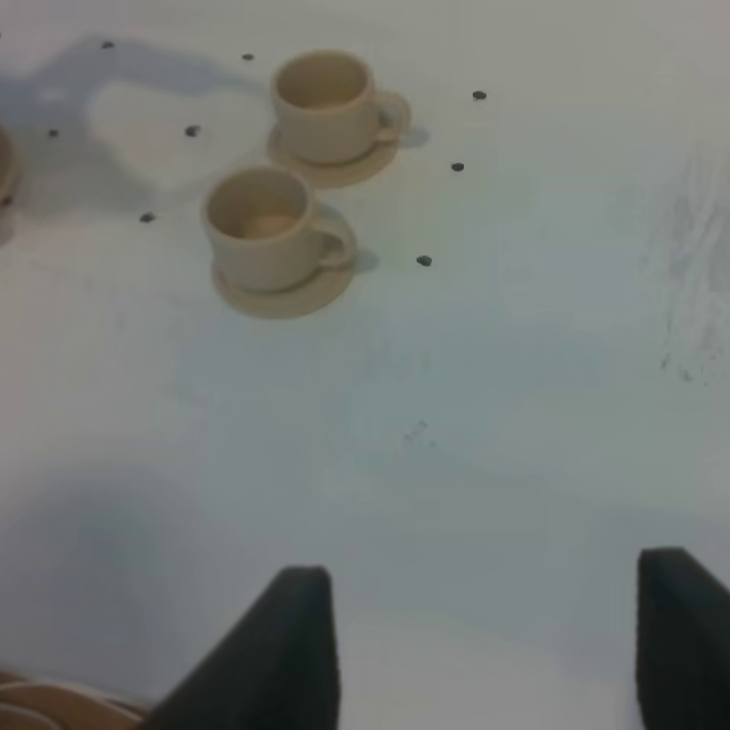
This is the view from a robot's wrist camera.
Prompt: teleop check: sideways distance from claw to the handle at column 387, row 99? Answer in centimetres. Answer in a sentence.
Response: Laterally, the handle at column 387, row 99 lies away from the gripper tips by 3.2 centimetres left.

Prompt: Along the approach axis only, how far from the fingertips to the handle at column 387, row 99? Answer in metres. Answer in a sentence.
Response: The axial distance from the jaws to the handle at column 387, row 99 is 0.440 metres.

